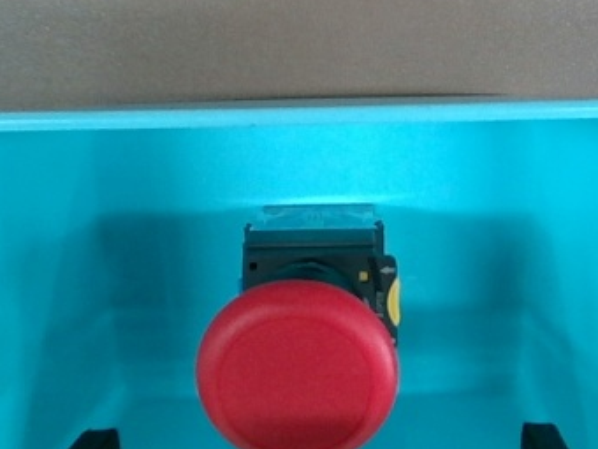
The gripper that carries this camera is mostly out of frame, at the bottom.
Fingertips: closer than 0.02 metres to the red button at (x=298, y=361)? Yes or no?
No.
